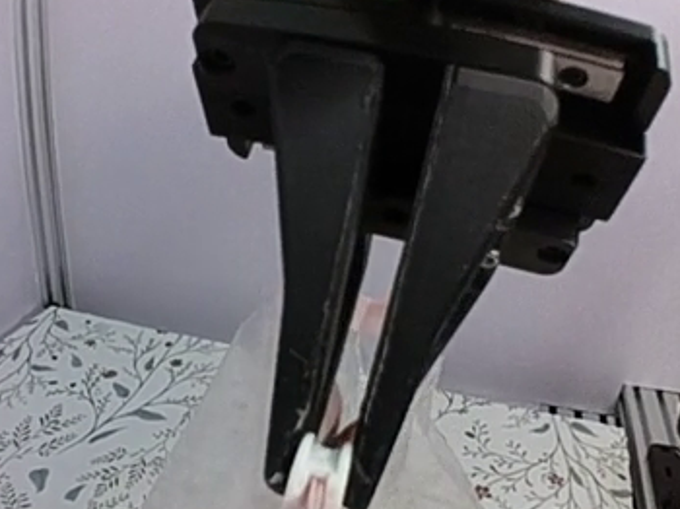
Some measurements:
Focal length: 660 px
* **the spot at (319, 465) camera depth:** 10.4 cm
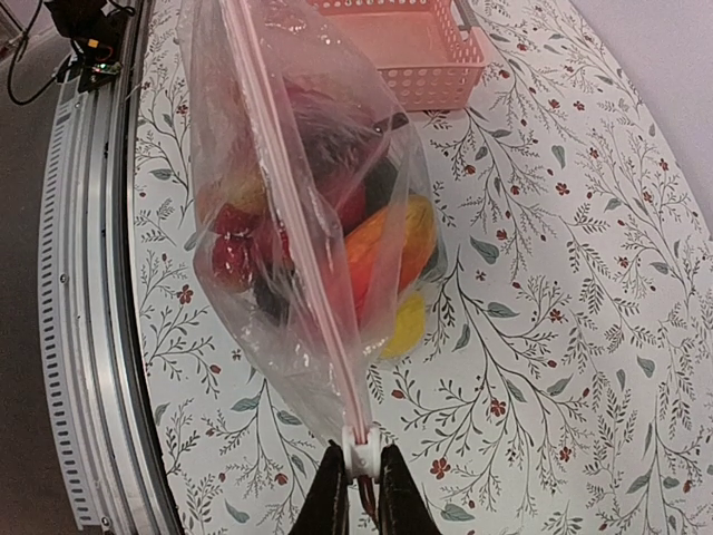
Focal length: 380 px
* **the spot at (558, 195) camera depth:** 37.1 cm
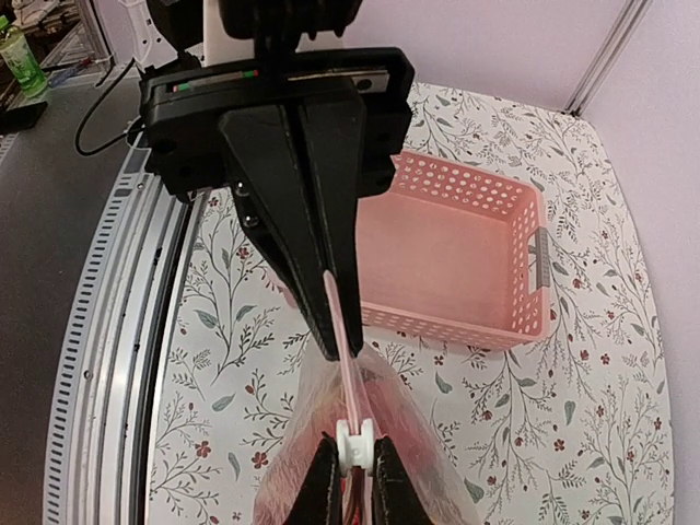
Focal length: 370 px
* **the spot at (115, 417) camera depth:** 34.1 cm
